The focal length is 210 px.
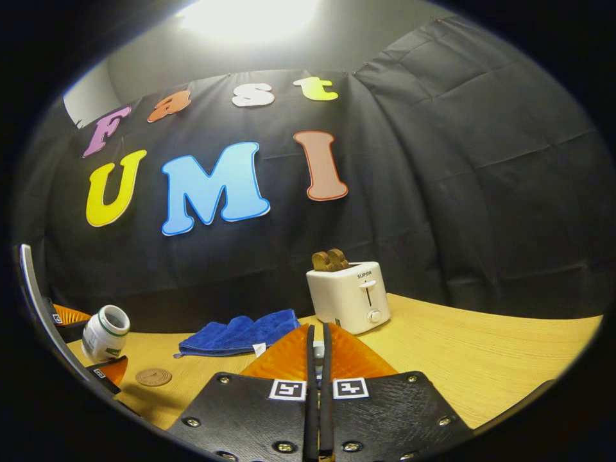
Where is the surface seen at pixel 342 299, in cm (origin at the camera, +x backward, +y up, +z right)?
(-29.3, -11.8, 5.2)

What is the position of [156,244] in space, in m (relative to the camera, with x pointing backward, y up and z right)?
(-0.389, -0.032, -0.359)

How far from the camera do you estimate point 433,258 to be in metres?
0.445

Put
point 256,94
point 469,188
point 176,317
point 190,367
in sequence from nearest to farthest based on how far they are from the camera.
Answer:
point 190,367, point 469,188, point 176,317, point 256,94

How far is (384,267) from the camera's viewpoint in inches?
20.47

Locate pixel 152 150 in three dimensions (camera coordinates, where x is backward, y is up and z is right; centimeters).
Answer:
(-42.7, 27.3, -45.9)

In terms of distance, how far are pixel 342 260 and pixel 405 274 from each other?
240 mm

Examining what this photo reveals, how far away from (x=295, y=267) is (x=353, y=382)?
0.411m

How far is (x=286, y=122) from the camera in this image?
0.566 m

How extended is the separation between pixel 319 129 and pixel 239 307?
0.630 metres

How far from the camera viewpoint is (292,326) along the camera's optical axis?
0.332 metres

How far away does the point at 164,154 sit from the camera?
435 mm

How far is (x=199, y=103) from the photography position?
0.506m

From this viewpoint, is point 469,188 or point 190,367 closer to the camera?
point 190,367

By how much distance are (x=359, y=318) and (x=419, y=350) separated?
0.116m

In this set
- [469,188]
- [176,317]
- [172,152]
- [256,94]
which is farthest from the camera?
[256,94]

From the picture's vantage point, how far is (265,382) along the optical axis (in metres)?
0.059

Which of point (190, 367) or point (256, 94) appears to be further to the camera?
point (256, 94)

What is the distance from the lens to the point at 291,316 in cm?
38.0

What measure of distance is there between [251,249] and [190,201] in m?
0.200

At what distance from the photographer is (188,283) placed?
0.395 meters

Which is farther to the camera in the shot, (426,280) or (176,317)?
(426,280)

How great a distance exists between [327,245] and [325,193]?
15.7 cm
